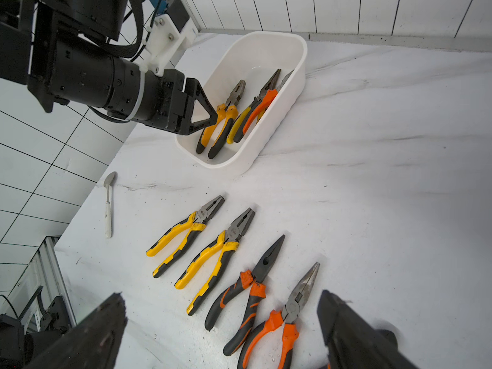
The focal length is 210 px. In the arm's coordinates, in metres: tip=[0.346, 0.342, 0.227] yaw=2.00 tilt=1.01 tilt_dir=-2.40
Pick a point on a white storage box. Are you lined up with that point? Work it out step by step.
White storage box: pixel (263, 52)
Where the gripper would land if it went straight down: (294, 303)
Error right in the picture ≈ 0.006 m (measured in the arm's xy plane; from this camera angle, the point appears left of the landing spot)
Error up in the picture ≈ 0.403 m
Picture right, in the arm's axes = (cos(yaw), sin(yaw)) = (cos(2.00), sin(2.00)) = (-0.416, 0.909)
Picture up, in the arm's axes = (-sin(yaw), cos(yaw)) = (-0.909, -0.416)
Move = error right * picture right + error up * picture up = 0.006 * (-0.416, 0.909) + 0.403 * (-0.909, -0.416) = (-0.369, -0.162) m
New position = tip + move = (0.346, 0.342) + (-0.369, -0.162) = (-0.023, 0.180) m
Distance to move = sqrt((-0.369)^2 + (-0.162)^2) = 0.403 m
Lined up (within 0.02 m)? 0.403 >= 0.02, so no
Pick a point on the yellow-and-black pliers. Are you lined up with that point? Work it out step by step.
Yellow-and-black pliers: pixel (199, 218)
Where the gripper would land if it went straight down: (294, 303)
Error right in the picture ≈ -0.144 m
Error up in the picture ≈ 0.121 m
Picture right, in the arm's axes = (cos(yaw), sin(yaw)) = (cos(2.00), sin(2.00)) = (-0.416, 0.909)
Picture up, in the arm's axes = (-sin(yaw), cos(yaw)) = (-0.909, -0.416)
Move = error right * picture right + error up * picture up = -0.144 * (-0.416, 0.909) + 0.121 * (-0.909, -0.416) = (-0.050, -0.181) m
New position = tip + move = (0.346, 0.342) + (-0.050, -0.181) = (0.296, 0.161) m
Distance to move = sqrt((-0.050)^2 + (-0.181)^2) = 0.188 m
Lined up (within 0.02 m)? 0.188 >= 0.02, so no
